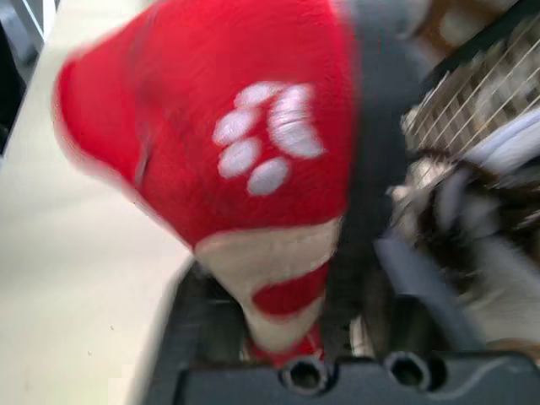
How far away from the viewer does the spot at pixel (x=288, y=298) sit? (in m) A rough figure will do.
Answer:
~0.06 m
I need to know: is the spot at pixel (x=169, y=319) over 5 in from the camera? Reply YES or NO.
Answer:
NO
